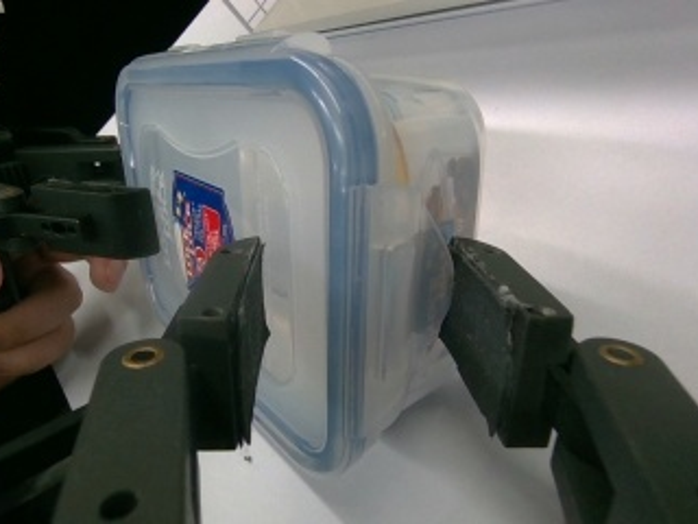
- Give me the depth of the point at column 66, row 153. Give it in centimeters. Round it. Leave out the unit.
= 19
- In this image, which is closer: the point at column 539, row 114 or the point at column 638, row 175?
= point at column 638, row 175
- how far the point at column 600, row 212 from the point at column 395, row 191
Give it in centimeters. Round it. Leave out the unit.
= 8
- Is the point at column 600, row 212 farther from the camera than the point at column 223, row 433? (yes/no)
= Yes.
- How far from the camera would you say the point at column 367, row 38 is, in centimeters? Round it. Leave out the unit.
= 28
